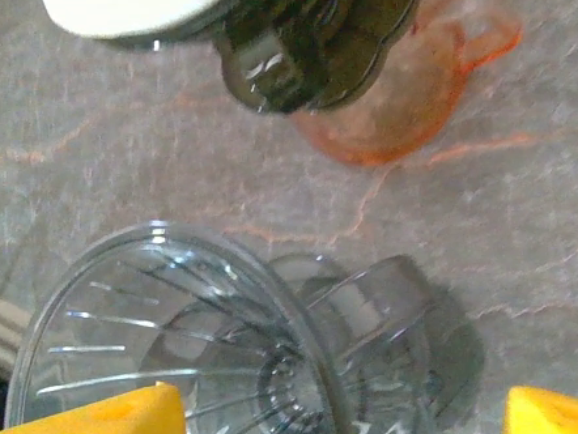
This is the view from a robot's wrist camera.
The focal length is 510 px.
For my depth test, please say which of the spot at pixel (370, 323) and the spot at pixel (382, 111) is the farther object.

The spot at pixel (382, 111)

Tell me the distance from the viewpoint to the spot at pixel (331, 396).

0.100 meters

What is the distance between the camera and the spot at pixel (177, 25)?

0.133 meters

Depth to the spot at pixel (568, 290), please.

0.225 meters

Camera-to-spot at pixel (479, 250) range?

0.249 meters

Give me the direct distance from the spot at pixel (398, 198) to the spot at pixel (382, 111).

0.050 meters

